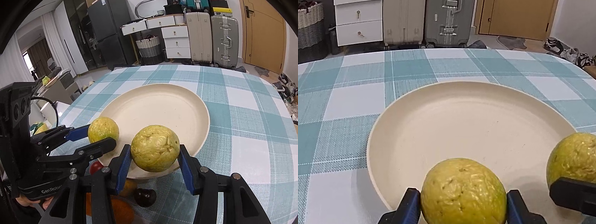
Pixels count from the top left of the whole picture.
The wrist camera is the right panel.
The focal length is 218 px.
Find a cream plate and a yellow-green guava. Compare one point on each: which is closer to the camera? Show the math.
Cream plate: pixel (469, 128), depth ≈ 25.2 cm
Yellow-green guava: pixel (463, 201), depth ≈ 10.7 cm
Depths: 10.7 < 25.2
Closer: yellow-green guava
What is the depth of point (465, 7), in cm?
144.0
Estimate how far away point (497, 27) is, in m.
2.203
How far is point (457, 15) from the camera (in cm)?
148.0
